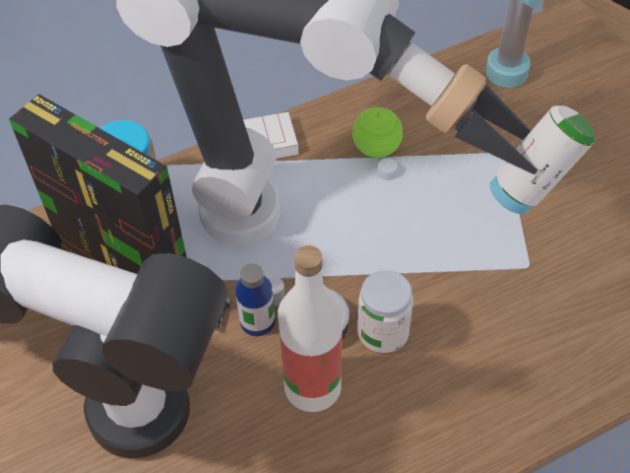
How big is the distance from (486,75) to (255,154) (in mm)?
488

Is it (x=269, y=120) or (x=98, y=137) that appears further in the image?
(x=269, y=120)

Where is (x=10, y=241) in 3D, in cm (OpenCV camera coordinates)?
(-36.7, 0.7, 113.1)

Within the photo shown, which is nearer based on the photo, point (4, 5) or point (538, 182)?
point (538, 182)

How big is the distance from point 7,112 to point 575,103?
1649 mm

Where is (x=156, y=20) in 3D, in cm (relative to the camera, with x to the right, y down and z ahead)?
(-18.3, -24.8, 107.9)

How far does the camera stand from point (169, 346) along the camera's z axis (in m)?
0.946

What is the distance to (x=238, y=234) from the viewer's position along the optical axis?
1365 millimetres

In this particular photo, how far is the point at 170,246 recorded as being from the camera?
121.2cm

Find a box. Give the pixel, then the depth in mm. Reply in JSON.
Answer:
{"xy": [97, 188], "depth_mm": 1145}

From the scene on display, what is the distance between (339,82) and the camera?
103.95 inches

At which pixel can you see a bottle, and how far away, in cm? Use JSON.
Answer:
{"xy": [255, 301], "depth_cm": 123.3}

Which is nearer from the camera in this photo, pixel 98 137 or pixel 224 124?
pixel 98 137

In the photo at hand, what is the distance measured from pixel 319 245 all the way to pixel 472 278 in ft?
0.746

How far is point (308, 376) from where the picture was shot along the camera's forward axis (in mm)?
1155

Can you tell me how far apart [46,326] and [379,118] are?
57.9 cm

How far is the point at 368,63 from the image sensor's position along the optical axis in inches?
43.05

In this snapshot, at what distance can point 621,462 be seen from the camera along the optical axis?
1966 mm

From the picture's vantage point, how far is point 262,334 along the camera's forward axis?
51.20 inches
